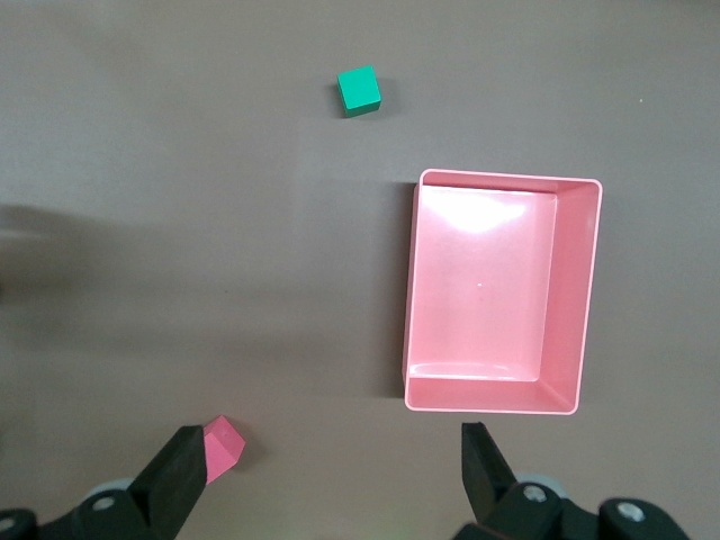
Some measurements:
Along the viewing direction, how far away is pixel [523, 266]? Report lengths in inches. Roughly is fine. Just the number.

27

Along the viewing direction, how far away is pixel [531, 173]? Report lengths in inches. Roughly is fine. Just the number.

26

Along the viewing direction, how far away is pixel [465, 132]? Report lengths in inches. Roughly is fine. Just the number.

25

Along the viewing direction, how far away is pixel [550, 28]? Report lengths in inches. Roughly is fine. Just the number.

25

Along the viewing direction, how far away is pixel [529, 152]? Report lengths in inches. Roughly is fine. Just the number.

26

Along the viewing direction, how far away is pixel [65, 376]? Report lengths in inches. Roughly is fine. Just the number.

26

